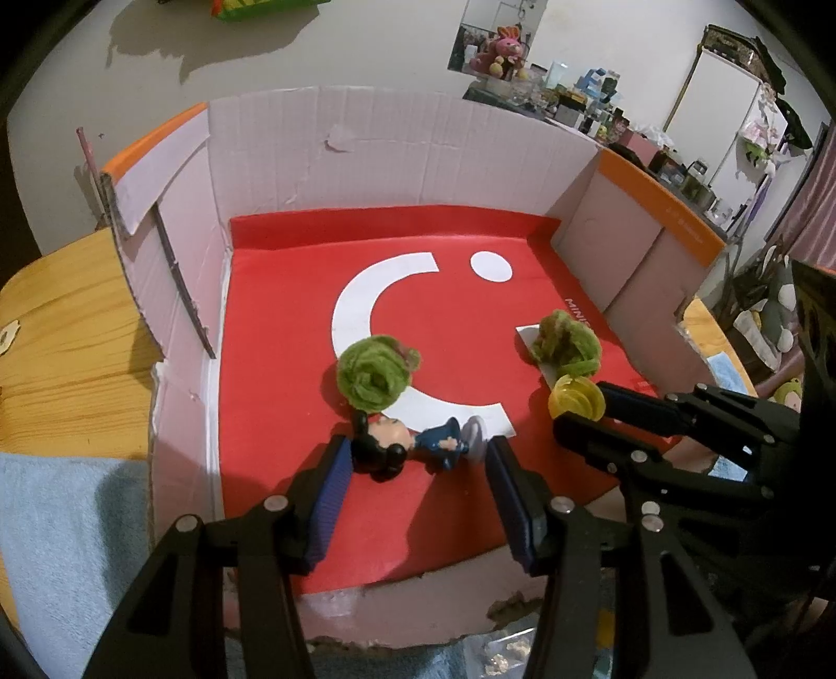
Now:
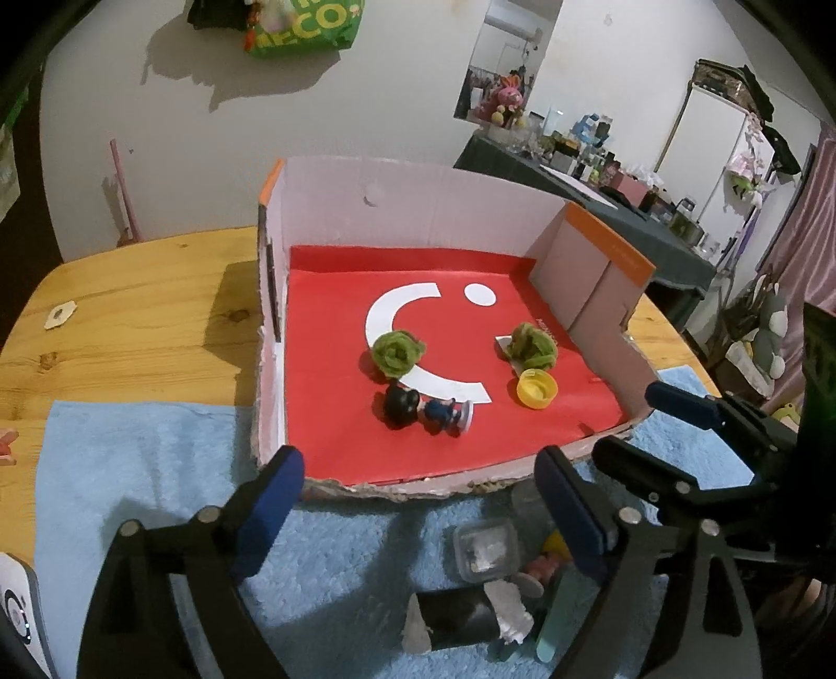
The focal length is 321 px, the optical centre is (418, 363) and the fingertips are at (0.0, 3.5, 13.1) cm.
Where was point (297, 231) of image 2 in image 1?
[236, 196]
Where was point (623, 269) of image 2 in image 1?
[680, 241]
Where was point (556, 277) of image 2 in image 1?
[588, 243]
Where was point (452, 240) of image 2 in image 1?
[453, 194]
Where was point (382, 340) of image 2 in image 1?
[351, 356]
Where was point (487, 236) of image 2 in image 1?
[499, 189]
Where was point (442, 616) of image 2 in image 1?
out of view
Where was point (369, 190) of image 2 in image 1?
[333, 131]
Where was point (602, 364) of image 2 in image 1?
[649, 362]
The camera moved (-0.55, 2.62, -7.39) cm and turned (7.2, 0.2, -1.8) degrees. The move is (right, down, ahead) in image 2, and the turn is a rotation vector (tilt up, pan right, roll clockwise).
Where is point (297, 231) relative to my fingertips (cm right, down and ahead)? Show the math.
Same point in image 1: (236, 196)
Lens distortion: too large to triangulate
Depth: about 23.6 cm
Right of the camera: about -10.0 cm
Down from the camera: about -10.9 cm
Offset = (right, down, depth) - fingertips = (-10.0, -10.9, 23.6) - (0.0, 3.5, 13.1) = (-10.0, -14.4, 10.5) cm
Between the fingers? no
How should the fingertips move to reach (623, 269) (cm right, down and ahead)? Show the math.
Same point in image 1: (680, 241)
Lens distortion: too large to triangulate
Depth: about 22.2 cm
Right of the camera: about 17.3 cm
Down from the camera: about -7.9 cm
Offset = (right, down, depth) - fingertips = (17.3, -7.9, 22.2) - (0.0, 3.5, 13.1) = (17.3, -11.4, 9.1) cm
Between the fingers? no
